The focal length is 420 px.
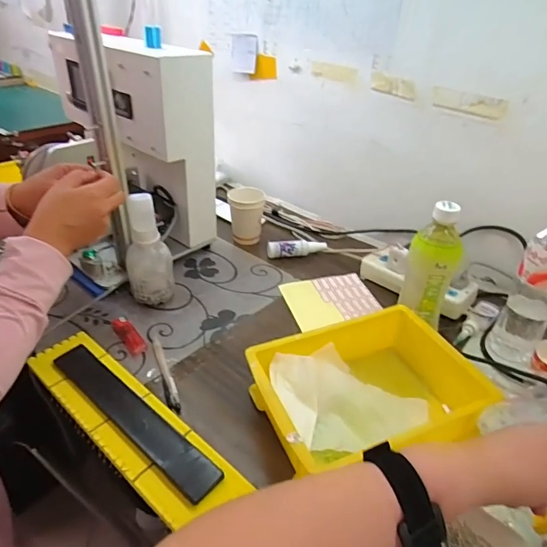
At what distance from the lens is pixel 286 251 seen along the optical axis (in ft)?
2.62

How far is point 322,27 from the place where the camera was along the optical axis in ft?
2.45

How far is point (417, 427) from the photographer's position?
50.7 centimetres

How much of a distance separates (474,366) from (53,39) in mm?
860

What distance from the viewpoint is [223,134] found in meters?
1.03

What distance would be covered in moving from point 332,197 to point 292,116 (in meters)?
0.19

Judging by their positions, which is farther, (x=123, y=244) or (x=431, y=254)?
(x=123, y=244)

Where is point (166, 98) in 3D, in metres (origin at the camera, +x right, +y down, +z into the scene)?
(-0.158, -0.257, 0.620)

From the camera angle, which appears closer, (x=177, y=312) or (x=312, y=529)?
(x=312, y=529)

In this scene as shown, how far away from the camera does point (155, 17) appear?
3.376 feet

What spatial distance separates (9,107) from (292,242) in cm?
117.0

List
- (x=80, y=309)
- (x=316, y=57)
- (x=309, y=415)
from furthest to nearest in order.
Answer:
(x=316, y=57)
(x=80, y=309)
(x=309, y=415)

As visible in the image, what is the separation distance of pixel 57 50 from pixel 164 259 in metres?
0.45

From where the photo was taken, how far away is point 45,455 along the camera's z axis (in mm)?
679

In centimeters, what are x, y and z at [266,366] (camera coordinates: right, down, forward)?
(-0.9, 11.2, 50.5)

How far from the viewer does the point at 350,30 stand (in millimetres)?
711

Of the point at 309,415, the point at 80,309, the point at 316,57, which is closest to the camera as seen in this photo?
the point at 309,415

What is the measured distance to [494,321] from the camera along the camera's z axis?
0.62 metres

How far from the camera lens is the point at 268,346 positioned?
510 millimetres

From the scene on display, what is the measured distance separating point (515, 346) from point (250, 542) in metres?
0.49

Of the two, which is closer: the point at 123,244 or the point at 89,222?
the point at 89,222

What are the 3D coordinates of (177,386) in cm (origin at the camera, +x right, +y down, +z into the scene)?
(-12.6, 14.8, 55.4)

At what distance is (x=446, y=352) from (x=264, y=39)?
2.268ft
